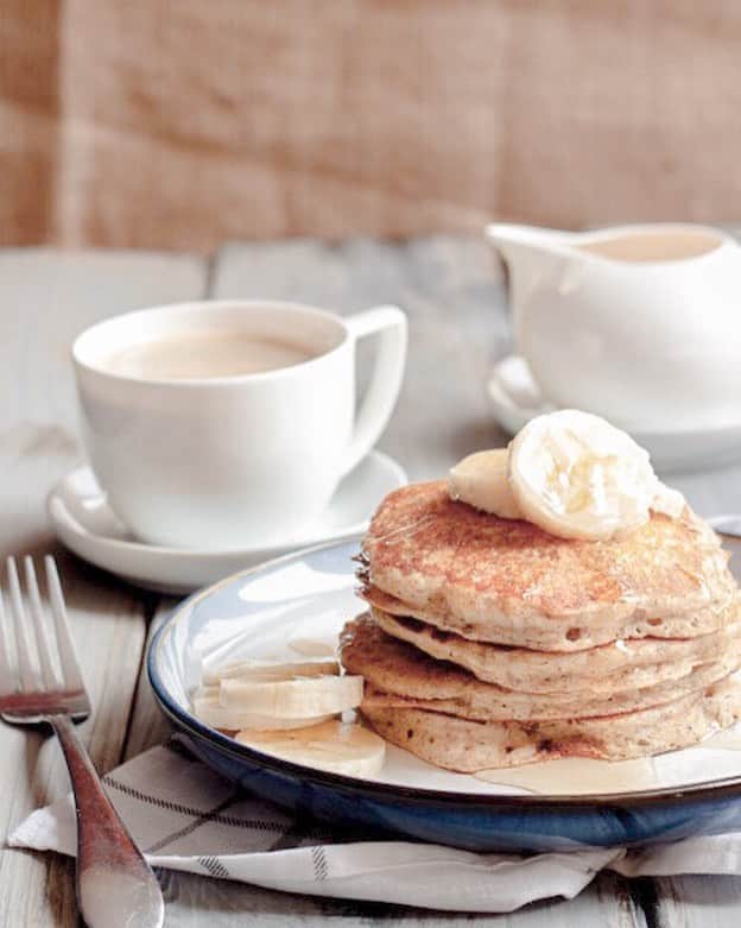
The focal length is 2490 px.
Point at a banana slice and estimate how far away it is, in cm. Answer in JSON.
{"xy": [323, 747], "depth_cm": 63.3}
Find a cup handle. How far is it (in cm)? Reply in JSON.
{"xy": [379, 377], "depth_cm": 87.4}
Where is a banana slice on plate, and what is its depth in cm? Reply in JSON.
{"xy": [581, 477], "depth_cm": 65.5}
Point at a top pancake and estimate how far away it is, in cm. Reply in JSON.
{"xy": [542, 573], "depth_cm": 63.3}
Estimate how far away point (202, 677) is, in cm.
67.4
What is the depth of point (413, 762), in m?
0.637
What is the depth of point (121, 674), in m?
0.735
